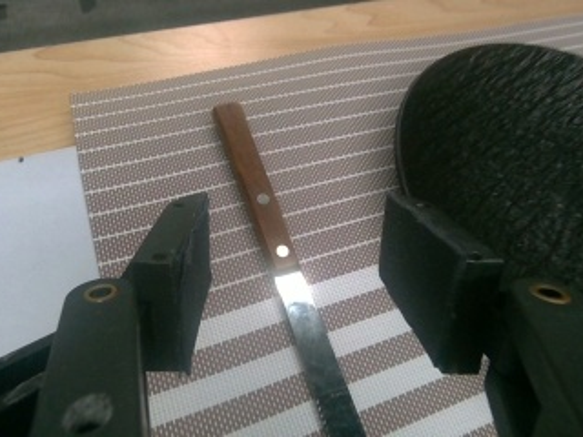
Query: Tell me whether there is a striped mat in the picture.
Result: Yes, there is.
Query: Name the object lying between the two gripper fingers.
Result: A knife with a wooden handle
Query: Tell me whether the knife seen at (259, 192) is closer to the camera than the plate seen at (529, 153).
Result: yes
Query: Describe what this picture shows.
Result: A robot gripper's two dark fingers are positioned over a wooden-handled knife lying on a striped placemat, next to a black textured round dish and a white sheet.
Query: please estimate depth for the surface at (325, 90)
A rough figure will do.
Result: The depth is 10 inches.
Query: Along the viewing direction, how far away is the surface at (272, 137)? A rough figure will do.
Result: Close to 9 inches.
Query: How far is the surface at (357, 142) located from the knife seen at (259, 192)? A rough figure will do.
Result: Approximately 3 inches.
